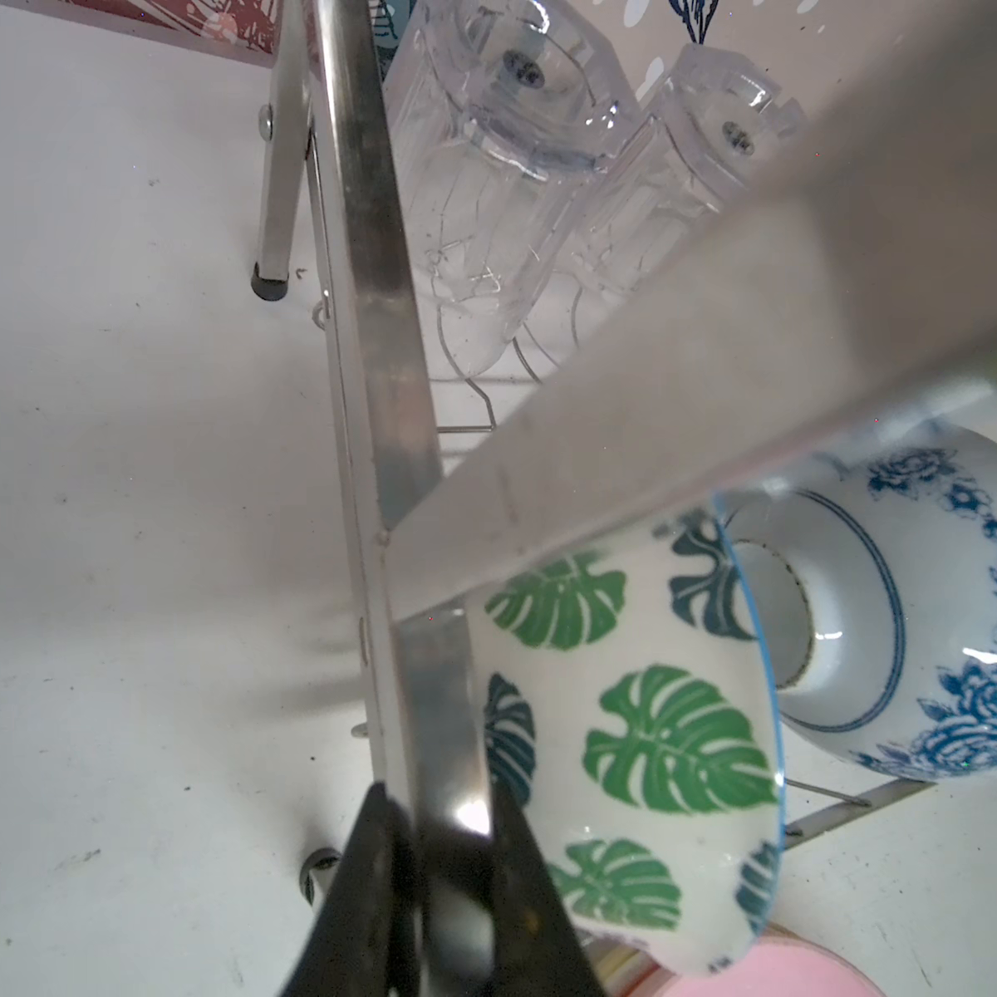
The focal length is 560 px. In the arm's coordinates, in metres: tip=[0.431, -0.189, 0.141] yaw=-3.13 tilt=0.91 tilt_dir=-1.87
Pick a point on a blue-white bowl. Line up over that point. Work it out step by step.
Blue-white bowl: at (954, 605)
Going straight down, the gripper lands at: (303, 766)
Offset right in the picture ≈ 0.141 m
Offset up in the picture ≈ 0.039 m
Picture right, in the arm's axes = (cos(yaw), sin(yaw)) = (cos(-3.13), sin(-3.13)) = (-1.000, -0.012)
Picture up, in the arm's axes = (-sin(yaw), cos(yaw)) = (0.012, -1.000)
Move = offset right × picture right + offset up × picture up = 0.141 × (-1.000, -0.012) + 0.039 × (0.012, -1.000) = (-0.141, -0.041) m
Target = tip + move = (0.431, -0.189) + (-0.141, -0.041) = (0.290, -0.230) m
Distance to move = √((-0.141)² + (-0.041)²) = 0.147 m
Lined up before moving (within 0.02 m)? 0.147 ≥ 0.02, so no
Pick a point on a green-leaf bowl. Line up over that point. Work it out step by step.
Green-leaf bowl: at (635, 734)
Going straight down, the gripper lands at: (303, 766)
Offset right in the picture ≈ 0.026 m
Offset up in the picture ≈ 0.012 m
Picture right, in the arm's axes = (cos(yaw), sin(yaw)) = (cos(-3.13), sin(-3.13)) = (-1.000, -0.012)
Picture up, in the arm's axes = (-sin(yaw), cos(yaw)) = (0.012, -1.000)
Move = offset right × picture right + offset up × picture up = 0.026 × (-1.000, -0.012) + 0.012 × (0.012, -1.000) = (-0.026, -0.012) m
Target = tip + move = (0.431, -0.189) + (-0.026, -0.012) = (0.405, -0.201) m
Distance to move = √((-0.026)² + (-0.012)²) = 0.029 m
Lined up before moving (within 0.02 m)? 0.029 ≥ 0.02, so no
